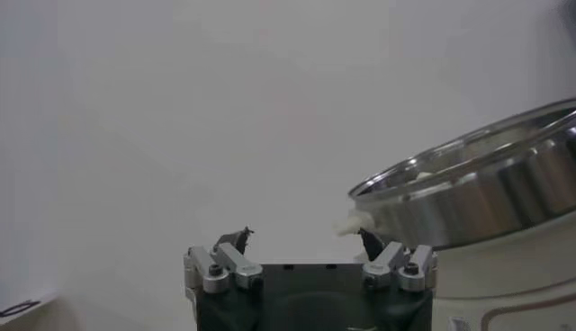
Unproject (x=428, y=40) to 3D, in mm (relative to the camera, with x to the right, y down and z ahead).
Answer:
(380, -343, 801)

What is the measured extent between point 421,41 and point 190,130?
0.65 metres

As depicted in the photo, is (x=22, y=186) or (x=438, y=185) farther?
(x=22, y=186)

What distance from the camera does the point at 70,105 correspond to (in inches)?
25.55

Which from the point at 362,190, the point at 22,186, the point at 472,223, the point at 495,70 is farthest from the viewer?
the point at 495,70

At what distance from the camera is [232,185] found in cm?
69.3

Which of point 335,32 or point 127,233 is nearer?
point 127,233

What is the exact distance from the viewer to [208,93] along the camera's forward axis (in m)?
0.70

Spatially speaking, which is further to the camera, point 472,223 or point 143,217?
point 143,217

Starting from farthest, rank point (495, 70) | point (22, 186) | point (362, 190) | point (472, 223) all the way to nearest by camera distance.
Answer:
point (495, 70) → point (22, 186) → point (362, 190) → point (472, 223)

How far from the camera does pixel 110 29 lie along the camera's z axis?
0.67 m

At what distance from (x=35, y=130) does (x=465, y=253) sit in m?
0.82

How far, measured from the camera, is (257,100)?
718 millimetres

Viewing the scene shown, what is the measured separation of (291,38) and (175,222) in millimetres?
525

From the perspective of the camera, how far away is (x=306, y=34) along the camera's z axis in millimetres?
749

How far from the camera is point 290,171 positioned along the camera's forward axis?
0.72m

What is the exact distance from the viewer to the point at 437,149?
1.618ft

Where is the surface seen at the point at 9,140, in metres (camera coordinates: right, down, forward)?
(-0.598, -0.055, 0.626)

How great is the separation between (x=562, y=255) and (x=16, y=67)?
3.148 feet

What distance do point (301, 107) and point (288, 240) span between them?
0.32 metres

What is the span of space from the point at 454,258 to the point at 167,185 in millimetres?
585

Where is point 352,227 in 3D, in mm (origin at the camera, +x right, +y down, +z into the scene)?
(75, 72, 353)

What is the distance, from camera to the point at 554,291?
10.14 inches
